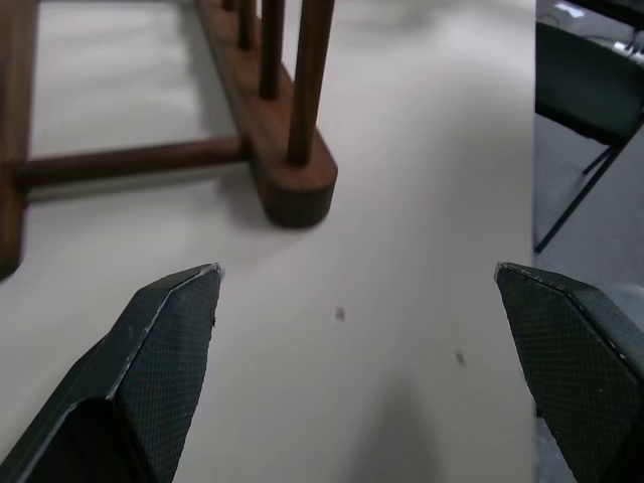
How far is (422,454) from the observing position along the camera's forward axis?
0.103 meters

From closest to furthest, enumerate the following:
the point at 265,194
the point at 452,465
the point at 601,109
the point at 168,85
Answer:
the point at 452,465, the point at 265,194, the point at 168,85, the point at 601,109

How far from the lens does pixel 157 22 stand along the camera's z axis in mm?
220

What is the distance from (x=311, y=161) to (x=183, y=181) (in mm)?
49

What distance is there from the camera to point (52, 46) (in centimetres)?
19.0

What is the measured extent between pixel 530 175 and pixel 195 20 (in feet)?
0.659

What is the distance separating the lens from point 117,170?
0.143 m

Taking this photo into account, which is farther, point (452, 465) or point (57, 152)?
point (57, 152)

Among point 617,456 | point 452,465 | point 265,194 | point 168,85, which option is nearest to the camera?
point 617,456

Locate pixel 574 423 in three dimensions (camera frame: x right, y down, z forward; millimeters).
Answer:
(46, 33, 71)

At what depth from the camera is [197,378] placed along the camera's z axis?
0.084 meters

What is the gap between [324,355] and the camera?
0.115 m

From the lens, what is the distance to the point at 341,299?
12.9cm

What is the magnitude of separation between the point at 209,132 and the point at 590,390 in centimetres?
15.8

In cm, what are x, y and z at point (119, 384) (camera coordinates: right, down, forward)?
(-2.9, 2.1, 5.7)

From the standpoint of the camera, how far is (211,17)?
202 millimetres

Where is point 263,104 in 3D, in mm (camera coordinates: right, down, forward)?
(-24, -55, 160)

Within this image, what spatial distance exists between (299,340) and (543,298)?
65 millimetres

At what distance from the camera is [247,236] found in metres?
0.139

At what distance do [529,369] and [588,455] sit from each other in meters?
0.022

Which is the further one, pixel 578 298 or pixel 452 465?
pixel 452 465

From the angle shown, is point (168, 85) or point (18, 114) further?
point (168, 85)

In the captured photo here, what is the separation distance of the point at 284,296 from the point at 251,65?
111 mm
